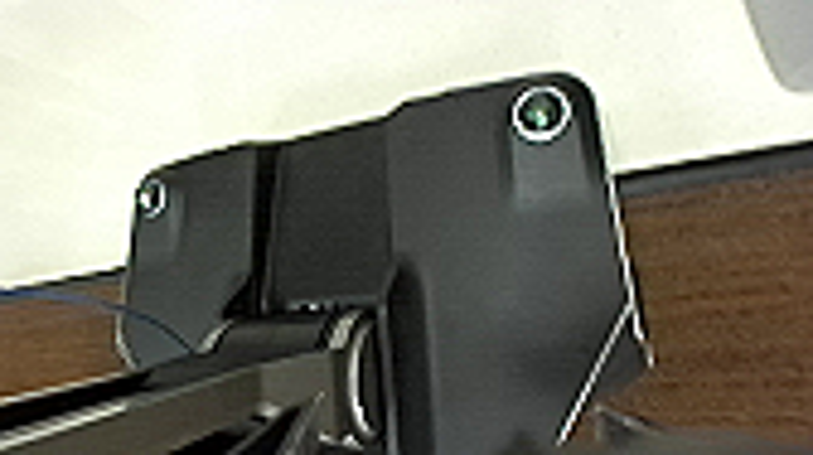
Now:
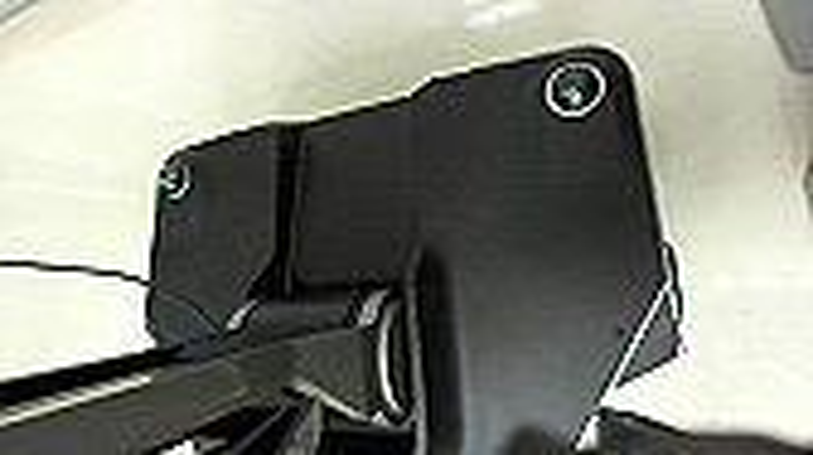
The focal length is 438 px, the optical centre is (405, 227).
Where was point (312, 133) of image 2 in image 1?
[288, 152]
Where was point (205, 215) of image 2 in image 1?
[181, 234]
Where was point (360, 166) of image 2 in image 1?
[336, 186]
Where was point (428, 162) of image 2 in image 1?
[401, 183]
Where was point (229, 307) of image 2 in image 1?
[205, 326]
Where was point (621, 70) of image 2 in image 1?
[583, 94]
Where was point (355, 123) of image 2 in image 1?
[331, 142]
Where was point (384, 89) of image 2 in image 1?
[362, 107]
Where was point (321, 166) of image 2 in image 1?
[298, 186]
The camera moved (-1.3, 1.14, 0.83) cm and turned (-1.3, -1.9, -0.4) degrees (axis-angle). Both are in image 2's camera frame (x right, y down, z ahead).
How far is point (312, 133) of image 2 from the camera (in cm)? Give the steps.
Same point in image 1: (288, 152)
Lens distortion: small
Without the rotation = (288, 152) rotated by (1.3, 1.9, 0.4) degrees = (304, 142)
Disparity in y = 142 - 133 = 9 px, too small to triangulate
Estimated depth ≈ 61.6 cm
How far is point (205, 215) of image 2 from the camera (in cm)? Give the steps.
Same point in image 1: (181, 234)
Lens distortion: small
Without the rotation = (181, 234) rotated by (1.3, 1.9, 0.4) degrees = (199, 223)
Disparity in y = 223 - 215 = 8 px, too small to triangulate
Estimated depth ≈ 61.0 cm
